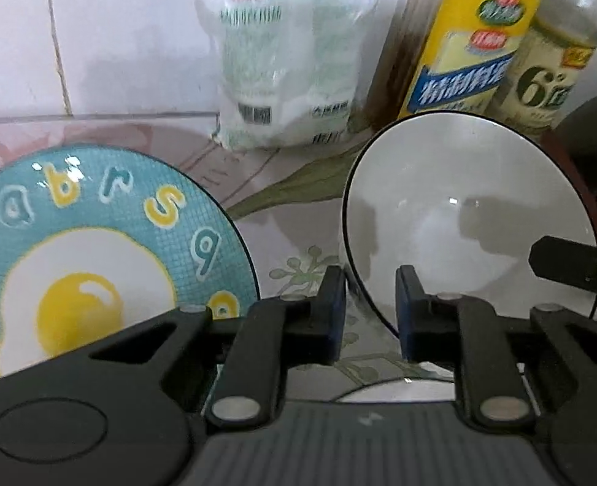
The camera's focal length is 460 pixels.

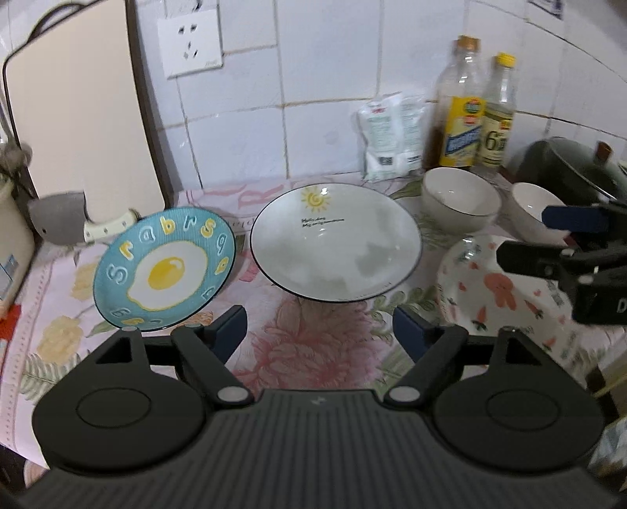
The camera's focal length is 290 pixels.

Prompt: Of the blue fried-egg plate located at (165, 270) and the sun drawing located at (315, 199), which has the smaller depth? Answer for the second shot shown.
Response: blue fried-egg plate

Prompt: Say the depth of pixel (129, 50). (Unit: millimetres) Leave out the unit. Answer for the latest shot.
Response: 268

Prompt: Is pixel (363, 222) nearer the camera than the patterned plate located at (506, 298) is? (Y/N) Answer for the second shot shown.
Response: N

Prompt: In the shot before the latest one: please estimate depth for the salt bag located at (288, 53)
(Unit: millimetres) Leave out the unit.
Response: 276

